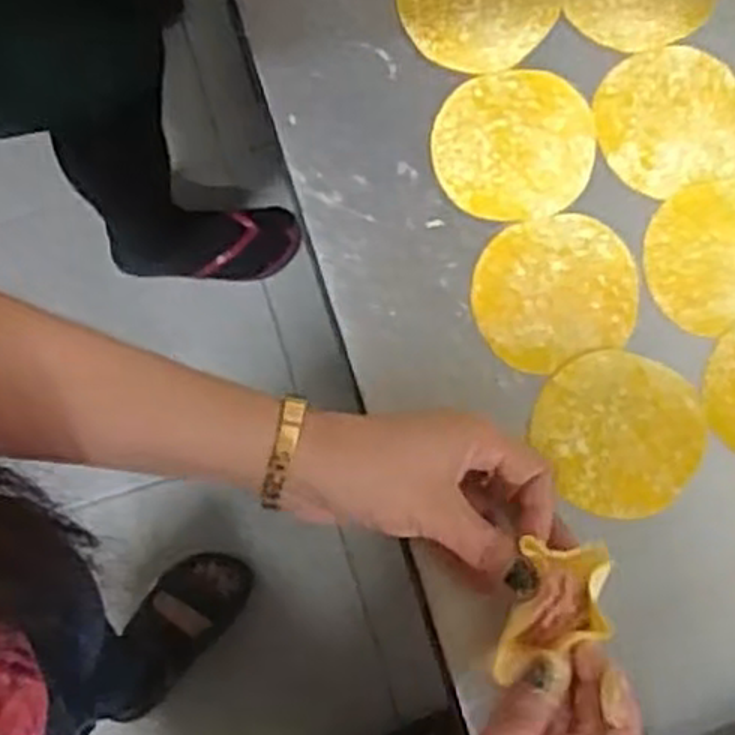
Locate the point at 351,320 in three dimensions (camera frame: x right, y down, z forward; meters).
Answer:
(-0.008, -0.024, 0.520)

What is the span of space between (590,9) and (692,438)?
0.759 ft

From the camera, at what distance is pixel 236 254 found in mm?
1321

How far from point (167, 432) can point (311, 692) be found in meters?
0.893

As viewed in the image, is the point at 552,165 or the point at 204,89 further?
the point at 204,89

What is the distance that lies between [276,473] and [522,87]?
0.838ft

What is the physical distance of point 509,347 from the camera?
1.670ft

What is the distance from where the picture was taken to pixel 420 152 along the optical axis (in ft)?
1.746

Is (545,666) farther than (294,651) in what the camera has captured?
No

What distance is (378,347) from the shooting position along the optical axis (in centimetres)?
51.5

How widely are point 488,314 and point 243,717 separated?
856mm

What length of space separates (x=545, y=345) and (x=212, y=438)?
187 mm

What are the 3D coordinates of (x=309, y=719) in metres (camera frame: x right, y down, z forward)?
(-0.069, 0.416, 1.185)

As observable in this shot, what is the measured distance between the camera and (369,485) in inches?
16.55

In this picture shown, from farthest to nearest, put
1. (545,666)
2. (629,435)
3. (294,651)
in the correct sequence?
(294,651) > (629,435) > (545,666)

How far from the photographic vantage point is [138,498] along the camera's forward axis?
51.31 inches

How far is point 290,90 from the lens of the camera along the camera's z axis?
0.541 m

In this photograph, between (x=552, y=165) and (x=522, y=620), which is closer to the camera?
(x=522, y=620)

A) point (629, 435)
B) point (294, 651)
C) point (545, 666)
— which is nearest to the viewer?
point (545, 666)

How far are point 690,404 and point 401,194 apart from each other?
0.181 metres

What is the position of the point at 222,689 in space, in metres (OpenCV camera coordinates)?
(-0.180, 0.399, 1.248)

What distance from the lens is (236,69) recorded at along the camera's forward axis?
1274 millimetres

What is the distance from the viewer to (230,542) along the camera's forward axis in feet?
4.288
